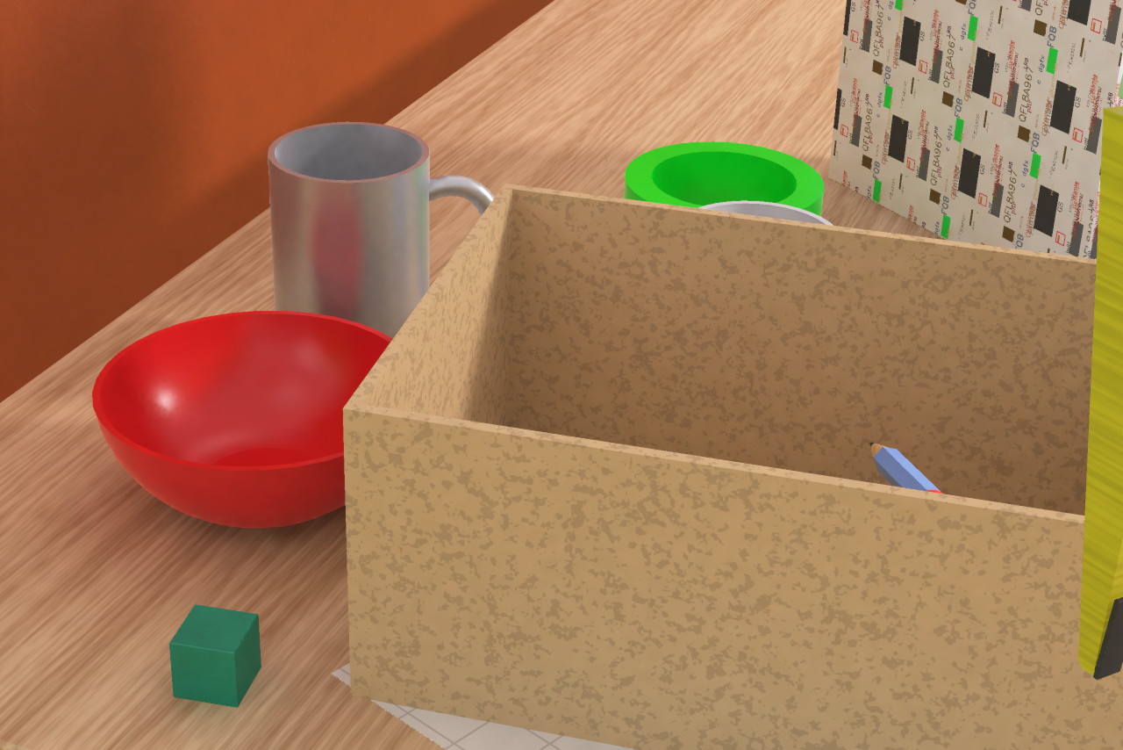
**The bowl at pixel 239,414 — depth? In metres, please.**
0.859

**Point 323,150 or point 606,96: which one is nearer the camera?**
point 323,150

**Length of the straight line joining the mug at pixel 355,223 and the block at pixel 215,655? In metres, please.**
0.243

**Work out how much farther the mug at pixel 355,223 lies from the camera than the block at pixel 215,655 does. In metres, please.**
0.174

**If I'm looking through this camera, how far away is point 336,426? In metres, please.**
0.854

